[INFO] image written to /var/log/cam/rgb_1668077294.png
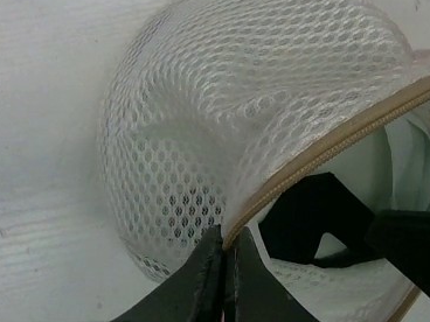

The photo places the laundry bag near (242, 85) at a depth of 156 millimetres.
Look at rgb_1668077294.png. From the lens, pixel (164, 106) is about 174 millimetres away.
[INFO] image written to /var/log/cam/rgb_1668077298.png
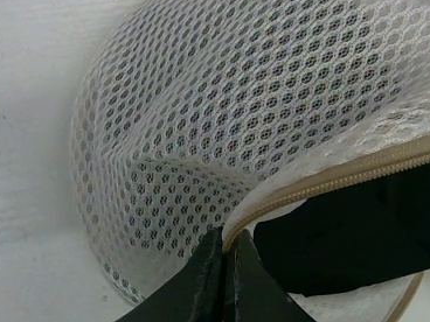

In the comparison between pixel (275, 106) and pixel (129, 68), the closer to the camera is pixel (275, 106).
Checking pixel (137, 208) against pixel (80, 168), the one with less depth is pixel (137, 208).
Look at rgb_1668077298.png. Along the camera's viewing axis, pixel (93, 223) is 199 millimetres out.
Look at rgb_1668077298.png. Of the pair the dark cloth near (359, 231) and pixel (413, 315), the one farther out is pixel (413, 315).
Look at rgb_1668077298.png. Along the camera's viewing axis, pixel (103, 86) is 193 millimetres out.
